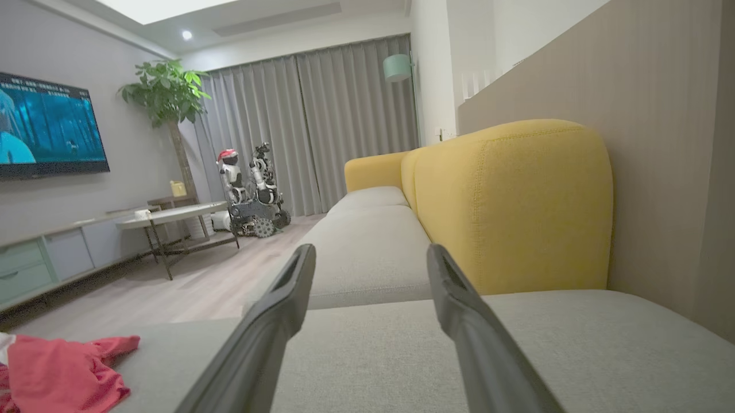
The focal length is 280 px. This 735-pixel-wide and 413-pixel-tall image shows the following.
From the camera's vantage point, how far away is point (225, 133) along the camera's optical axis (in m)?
3.802

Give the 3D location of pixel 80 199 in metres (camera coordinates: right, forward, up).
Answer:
(-2.368, 2.238, 0.251)

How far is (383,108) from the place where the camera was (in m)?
3.636

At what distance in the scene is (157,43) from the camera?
10.778 feet

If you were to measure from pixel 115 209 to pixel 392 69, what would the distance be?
3054 millimetres

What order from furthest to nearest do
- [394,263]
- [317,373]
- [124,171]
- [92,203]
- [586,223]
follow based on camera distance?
[124,171] → [92,203] → [394,263] → [586,223] → [317,373]

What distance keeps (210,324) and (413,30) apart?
140.05 inches

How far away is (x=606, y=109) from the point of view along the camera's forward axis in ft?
1.918

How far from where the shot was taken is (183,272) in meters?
2.119

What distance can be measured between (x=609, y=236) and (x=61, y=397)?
96.7 cm

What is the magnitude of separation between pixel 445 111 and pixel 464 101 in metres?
0.359

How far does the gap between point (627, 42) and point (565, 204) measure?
0.321 m

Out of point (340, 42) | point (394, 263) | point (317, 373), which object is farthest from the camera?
point (340, 42)

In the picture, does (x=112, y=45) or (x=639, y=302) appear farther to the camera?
(x=112, y=45)

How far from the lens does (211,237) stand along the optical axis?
10.718ft

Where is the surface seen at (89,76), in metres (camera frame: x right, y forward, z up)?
(-2.471, 2.371, 1.359)

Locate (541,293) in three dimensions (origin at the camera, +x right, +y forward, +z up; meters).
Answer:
(0.321, 0.523, -0.119)

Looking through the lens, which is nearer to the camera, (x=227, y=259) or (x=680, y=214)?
(x=680, y=214)

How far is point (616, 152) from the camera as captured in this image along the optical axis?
1.878ft

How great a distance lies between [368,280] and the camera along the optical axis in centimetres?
71.9

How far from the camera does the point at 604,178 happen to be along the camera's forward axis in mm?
554

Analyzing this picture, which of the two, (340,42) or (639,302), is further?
(340,42)

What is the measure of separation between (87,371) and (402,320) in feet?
1.477
